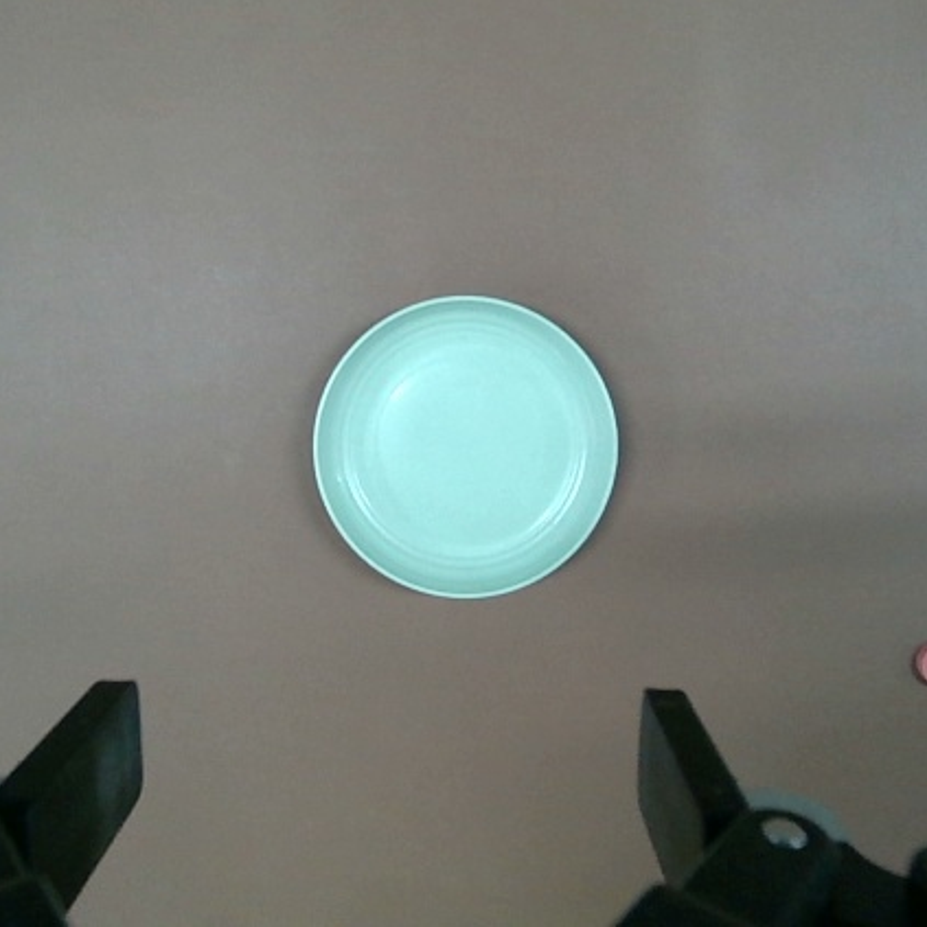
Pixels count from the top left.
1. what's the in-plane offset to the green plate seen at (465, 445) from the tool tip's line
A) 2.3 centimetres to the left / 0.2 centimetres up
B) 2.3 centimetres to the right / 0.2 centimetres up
B
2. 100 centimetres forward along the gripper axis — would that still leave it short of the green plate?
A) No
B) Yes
A
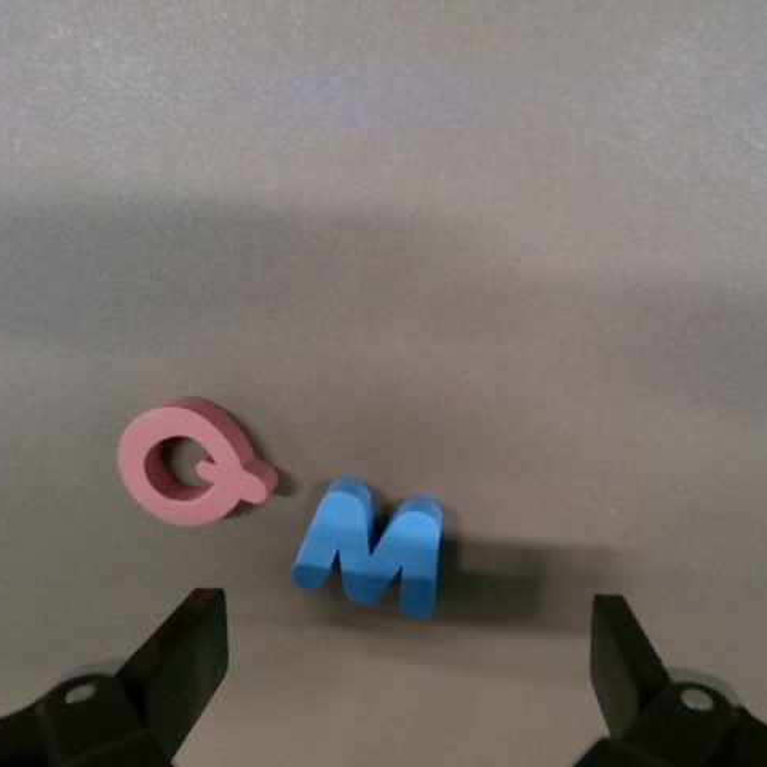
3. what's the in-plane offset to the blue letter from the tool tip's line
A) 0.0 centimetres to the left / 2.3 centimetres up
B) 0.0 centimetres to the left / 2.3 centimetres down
A
